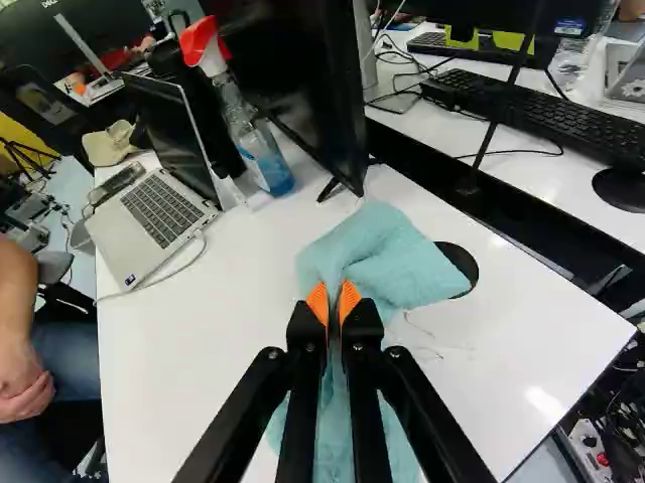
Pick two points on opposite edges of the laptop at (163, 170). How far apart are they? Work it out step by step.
Actual size ≈ 34.0 cm
Edge pixels: (136, 285), (183, 90)
Apparent size = √((183 - 136)² + (285 - 90)²) = 201 px
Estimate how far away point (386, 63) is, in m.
0.690
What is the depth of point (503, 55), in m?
0.558
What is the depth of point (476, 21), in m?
0.404
